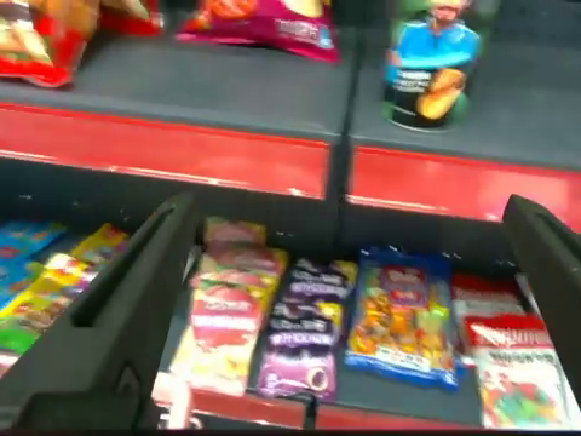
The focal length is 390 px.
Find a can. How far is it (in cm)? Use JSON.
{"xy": [438, 26], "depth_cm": 23.9}
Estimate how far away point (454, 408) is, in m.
0.54
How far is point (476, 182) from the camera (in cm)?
25.9
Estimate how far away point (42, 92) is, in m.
0.29
